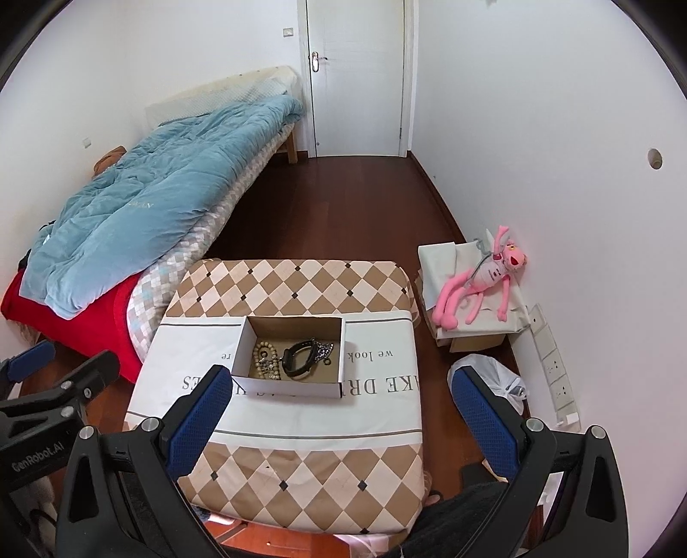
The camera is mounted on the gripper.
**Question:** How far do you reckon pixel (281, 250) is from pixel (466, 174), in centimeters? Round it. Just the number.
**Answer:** 107

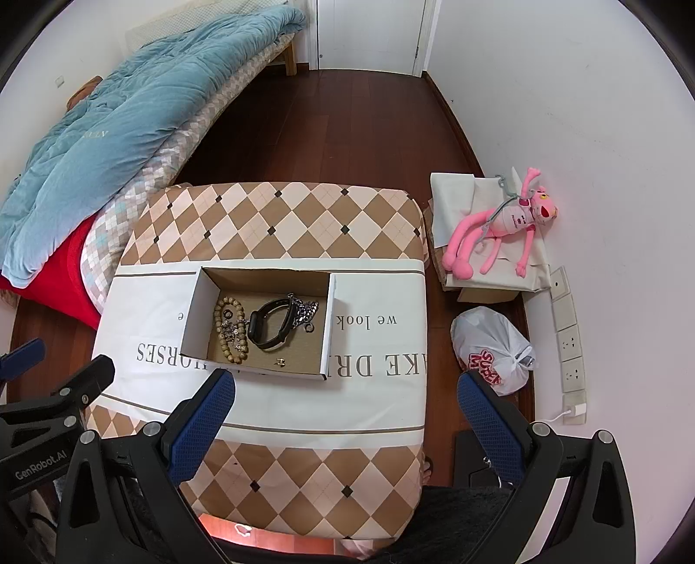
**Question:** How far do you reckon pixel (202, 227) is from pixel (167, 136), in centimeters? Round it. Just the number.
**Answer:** 39

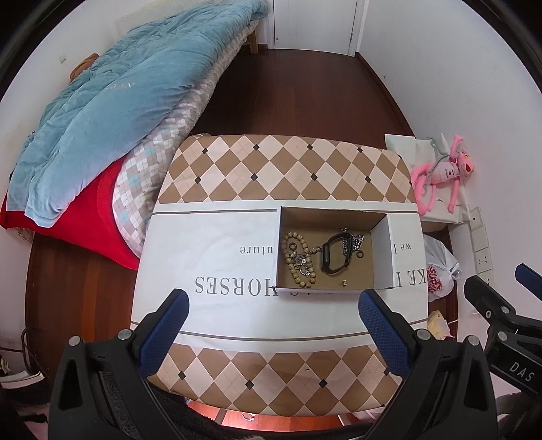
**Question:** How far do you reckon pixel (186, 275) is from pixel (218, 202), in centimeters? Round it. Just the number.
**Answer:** 15

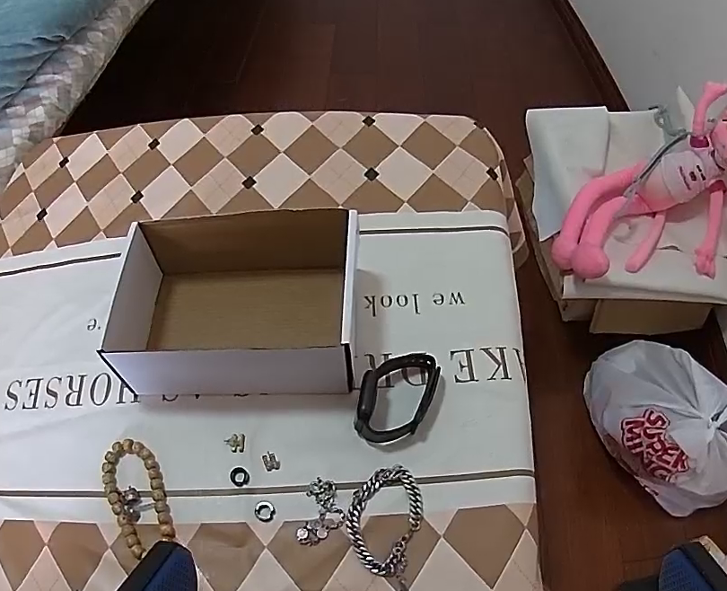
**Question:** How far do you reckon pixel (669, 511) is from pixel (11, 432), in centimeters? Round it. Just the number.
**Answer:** 90

